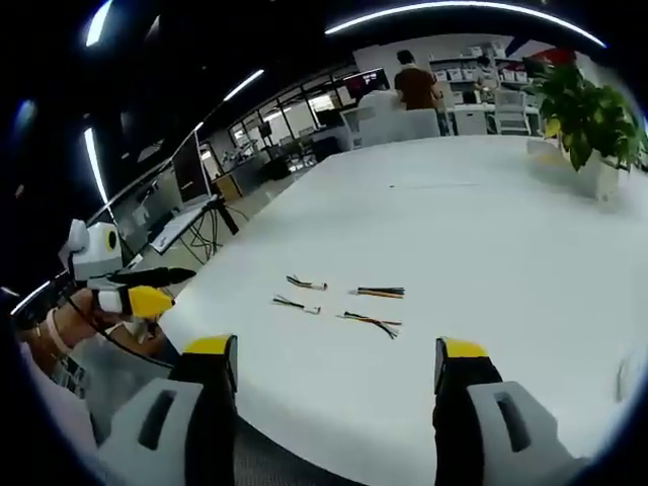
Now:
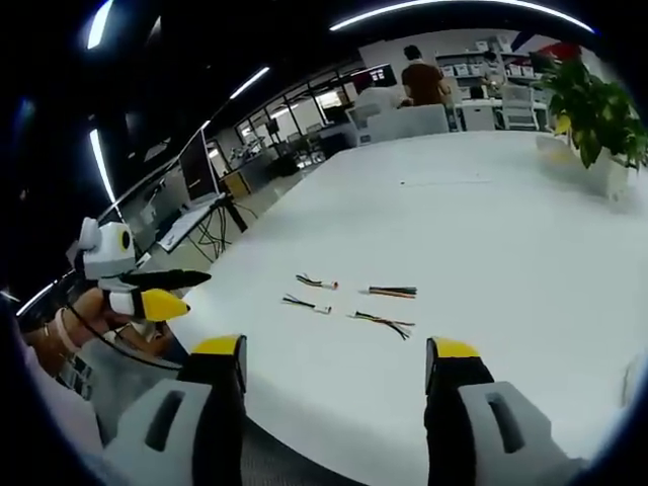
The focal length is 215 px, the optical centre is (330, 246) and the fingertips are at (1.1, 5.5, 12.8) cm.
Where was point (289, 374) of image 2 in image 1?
[278, 373]
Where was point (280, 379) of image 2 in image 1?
[270, 379]
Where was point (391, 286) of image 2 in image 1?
[379, 286]
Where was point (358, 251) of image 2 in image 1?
[348, 253]
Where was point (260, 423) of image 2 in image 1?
[252, 423]
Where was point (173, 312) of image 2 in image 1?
[159, 308]
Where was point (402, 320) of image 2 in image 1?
[390, 320]
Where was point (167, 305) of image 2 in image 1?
[153, 301]
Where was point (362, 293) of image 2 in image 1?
[351, 294]
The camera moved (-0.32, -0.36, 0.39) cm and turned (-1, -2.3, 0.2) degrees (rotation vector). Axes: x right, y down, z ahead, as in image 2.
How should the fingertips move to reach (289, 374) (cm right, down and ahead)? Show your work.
In image 1: (278, 373)
Lens distortion: too large to triangulate
Depth by eye ≈ 23.4 cm
Right of the camera ≈ -5.3 cm
Down from the camera ≈ 16.3 cm
From the fingertips = (right, down, depth) - fingertips = (-5.3, 16.3, 23.4) - (1.1, 5.5, 12.8) = (-6.4, 10.8, 10.6) cm
Would closing now pinch that exact spot? no
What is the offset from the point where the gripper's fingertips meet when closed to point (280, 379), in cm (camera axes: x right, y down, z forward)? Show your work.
In image 1: (270, 379)
Lens distortion: too large to triangulate
Depth by eye ≈ 23.0 cm
Right of the camera ≈ -6.4 cm
Down from the camera ≈ 17.0 cm
From the fingertips = (right, down, depth) - fingertips = (-6.4, 17.0, 23.0) - (1.1, 5.5, 12.8) = (-7.5, 11.5, 10.2) cm
Would closing now pinch that exact spot? no
